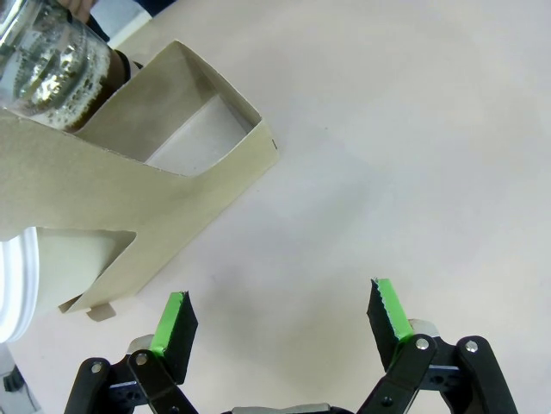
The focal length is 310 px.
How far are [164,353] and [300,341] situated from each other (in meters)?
0.162

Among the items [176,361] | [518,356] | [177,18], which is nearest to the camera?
[176,361]

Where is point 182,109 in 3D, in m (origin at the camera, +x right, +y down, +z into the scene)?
(-0.075, -0.083, 0.237)

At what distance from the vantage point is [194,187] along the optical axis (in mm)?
181

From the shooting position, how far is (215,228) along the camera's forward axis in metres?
0.251

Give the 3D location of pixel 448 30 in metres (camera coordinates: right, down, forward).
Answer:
(0.167, -0.175, 0.233)

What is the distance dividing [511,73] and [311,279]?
0.277 m

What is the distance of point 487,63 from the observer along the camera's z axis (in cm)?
22.5

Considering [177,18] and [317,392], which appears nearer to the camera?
[317,392]

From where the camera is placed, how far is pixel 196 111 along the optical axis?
0.849 ft

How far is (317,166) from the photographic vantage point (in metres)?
0.243

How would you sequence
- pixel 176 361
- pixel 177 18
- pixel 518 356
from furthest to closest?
pixel 177 18 → pixel 518 356 → pixel 176 361

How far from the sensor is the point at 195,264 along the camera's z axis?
0.824 feet

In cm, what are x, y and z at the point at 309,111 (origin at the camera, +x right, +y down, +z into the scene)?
(2.8, -8.2, 24.7)

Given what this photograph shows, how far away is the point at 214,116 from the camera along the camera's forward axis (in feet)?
0.846

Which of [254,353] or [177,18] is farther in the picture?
[177,18]

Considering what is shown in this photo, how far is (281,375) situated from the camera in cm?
23.4

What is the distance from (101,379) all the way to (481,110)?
0.313 metres

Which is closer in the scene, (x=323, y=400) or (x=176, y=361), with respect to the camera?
(x=176, y=361)

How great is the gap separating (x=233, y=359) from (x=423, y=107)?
0.265 metres

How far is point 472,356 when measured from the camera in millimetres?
78

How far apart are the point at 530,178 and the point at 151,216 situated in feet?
1.008

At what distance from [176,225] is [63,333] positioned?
21.6 centimetres
